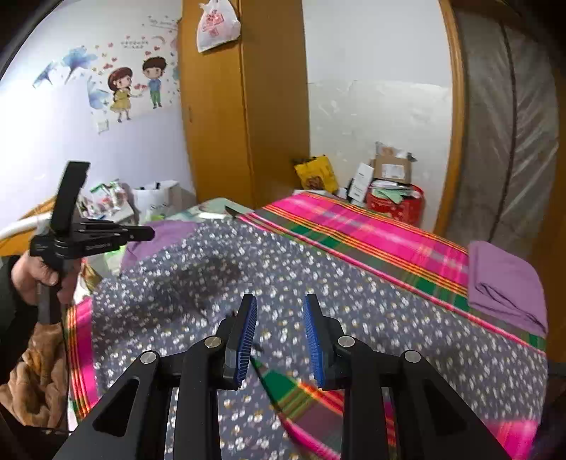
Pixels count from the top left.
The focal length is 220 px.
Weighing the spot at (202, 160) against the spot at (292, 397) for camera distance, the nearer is the spot at (292, 397).
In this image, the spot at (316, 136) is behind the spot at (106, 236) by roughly 122 cm.
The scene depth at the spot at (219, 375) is 6 cm.
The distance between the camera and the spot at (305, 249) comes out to 40 cm.
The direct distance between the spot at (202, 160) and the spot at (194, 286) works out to 118 cm.
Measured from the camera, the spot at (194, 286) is 34 cm away.
